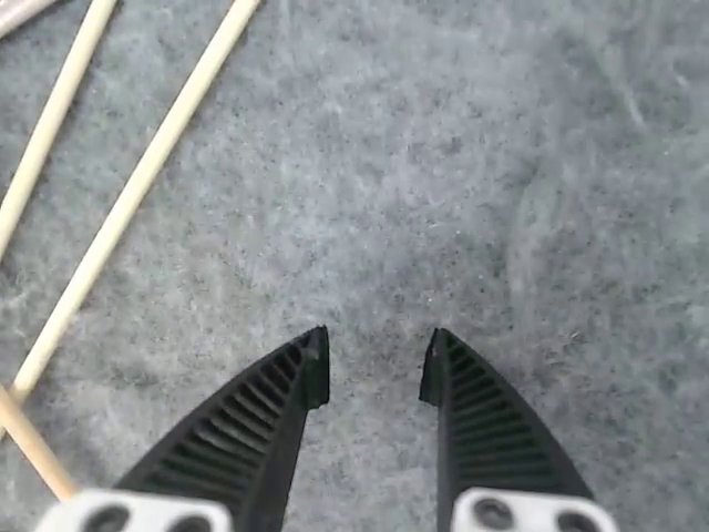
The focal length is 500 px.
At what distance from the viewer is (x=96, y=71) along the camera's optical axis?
15.6 centimetres

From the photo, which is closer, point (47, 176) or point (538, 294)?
point (538, 294)

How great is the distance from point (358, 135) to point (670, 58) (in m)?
0.085

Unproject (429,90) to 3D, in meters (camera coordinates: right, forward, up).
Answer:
(0.018, 0.141, 0.050)

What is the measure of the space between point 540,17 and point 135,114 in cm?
12.1

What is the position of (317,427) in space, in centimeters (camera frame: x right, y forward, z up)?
(-1.3, 13.7, -4.4)

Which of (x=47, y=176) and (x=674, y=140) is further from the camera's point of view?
(x=47, y=176)

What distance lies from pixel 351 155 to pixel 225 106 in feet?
0.136

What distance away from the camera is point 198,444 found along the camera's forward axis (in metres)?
0.089

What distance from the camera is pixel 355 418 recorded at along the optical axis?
136 mm

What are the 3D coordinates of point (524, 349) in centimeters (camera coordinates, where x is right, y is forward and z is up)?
(4.1, 13.1, -2.1)

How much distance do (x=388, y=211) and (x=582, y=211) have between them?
0.167 ft

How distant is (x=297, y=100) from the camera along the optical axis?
0.146m

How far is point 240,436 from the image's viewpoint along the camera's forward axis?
3.63 inches

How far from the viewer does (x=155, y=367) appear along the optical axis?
0.480 feet

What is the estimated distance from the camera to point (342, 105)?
0.472 ft

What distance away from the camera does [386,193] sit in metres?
0.140

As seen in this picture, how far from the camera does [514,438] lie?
0.302 ft

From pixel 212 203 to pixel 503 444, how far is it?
104 mm

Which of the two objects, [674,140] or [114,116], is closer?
[674,140]

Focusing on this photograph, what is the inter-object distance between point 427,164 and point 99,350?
111 millimetres
